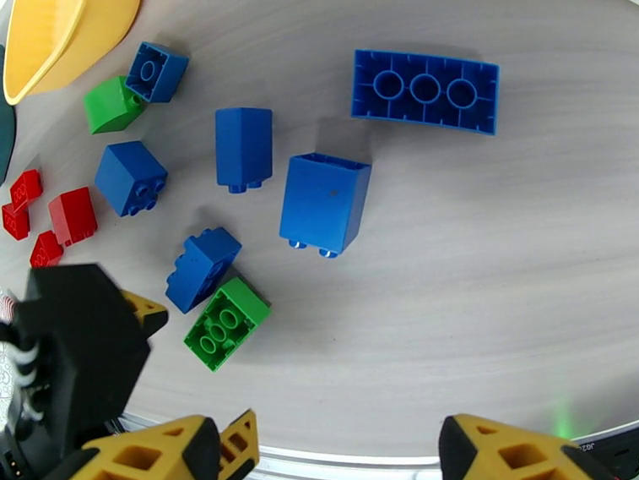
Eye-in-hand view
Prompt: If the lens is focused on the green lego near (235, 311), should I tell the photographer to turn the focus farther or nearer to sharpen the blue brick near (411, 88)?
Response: Nearer

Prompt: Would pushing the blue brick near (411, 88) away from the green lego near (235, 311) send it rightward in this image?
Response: Yes

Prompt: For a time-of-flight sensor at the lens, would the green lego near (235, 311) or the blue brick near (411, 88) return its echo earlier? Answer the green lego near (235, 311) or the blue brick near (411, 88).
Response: The blue brick

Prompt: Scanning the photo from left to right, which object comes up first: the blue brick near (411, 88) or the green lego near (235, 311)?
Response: The green lego

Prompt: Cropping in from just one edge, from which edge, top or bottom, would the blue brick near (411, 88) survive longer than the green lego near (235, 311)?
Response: Bottom

